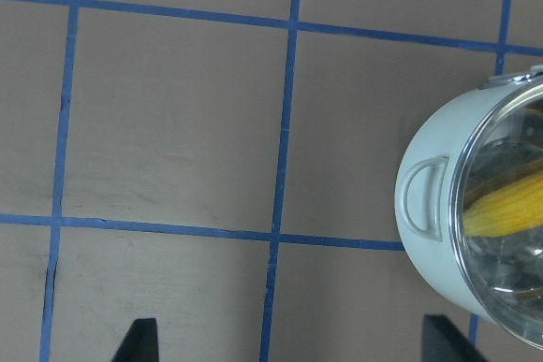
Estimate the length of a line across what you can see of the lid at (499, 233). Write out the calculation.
Actual size: about 18.7 cm
Edge pixels: (499, 104), (499, 324)
Size in pixels = 324 - 104 = 220 px
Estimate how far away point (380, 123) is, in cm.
49.0
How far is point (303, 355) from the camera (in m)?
0.488
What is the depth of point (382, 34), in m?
0.489
